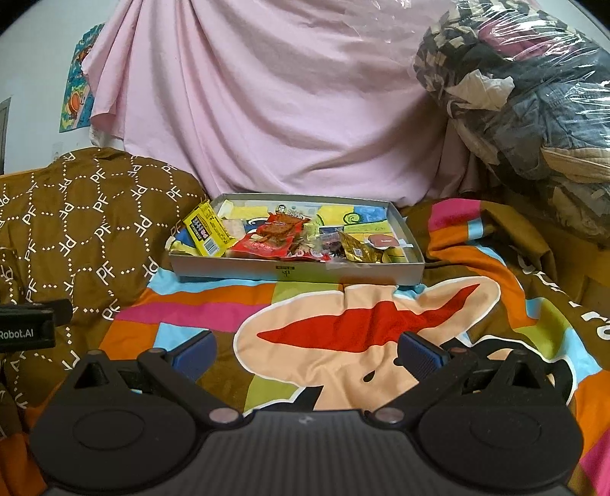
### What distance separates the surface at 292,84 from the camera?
Close to 532 millimetres.

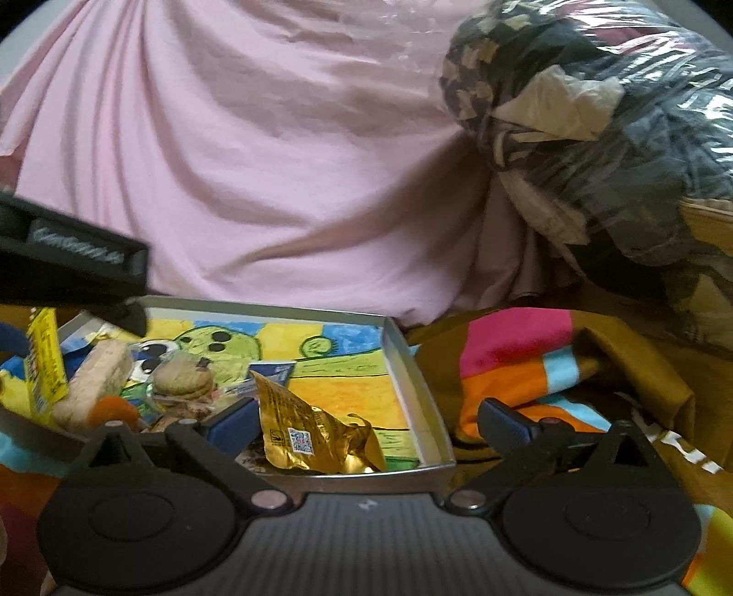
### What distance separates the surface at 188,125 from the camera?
Close to 366 millimetres.

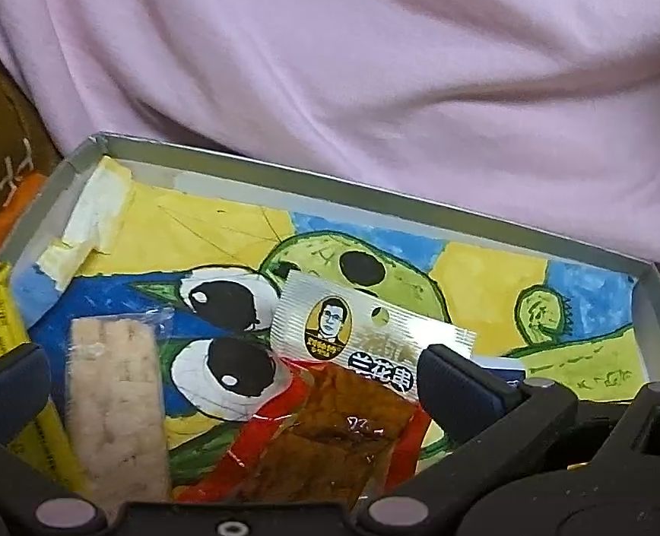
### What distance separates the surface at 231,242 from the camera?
Close to 299 millimetres.

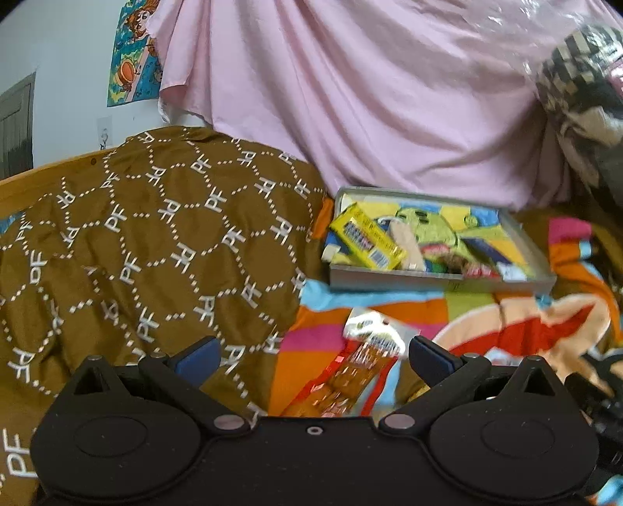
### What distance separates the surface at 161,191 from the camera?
Close to 353 millimetres.

